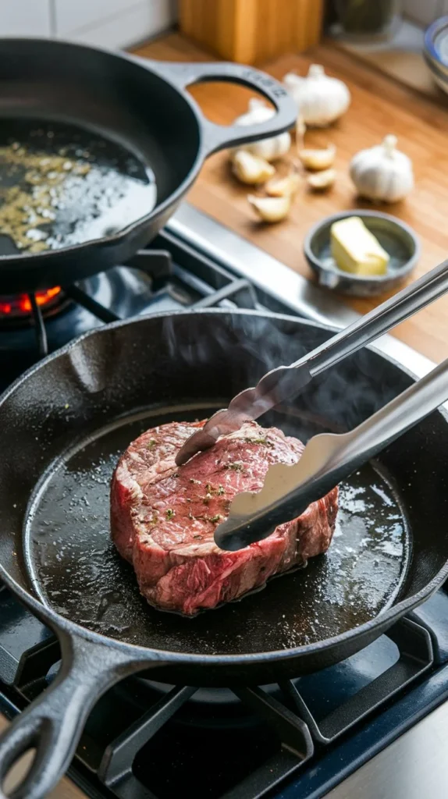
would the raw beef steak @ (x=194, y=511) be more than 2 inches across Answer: yes
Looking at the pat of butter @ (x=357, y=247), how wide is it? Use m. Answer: 0.034
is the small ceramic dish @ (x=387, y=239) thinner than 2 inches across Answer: no
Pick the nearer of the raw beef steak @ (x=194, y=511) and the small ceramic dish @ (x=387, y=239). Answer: raw beef steak
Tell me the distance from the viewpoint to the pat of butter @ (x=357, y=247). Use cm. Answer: 115.1
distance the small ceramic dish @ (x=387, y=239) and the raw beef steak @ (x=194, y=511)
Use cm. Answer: 35.3
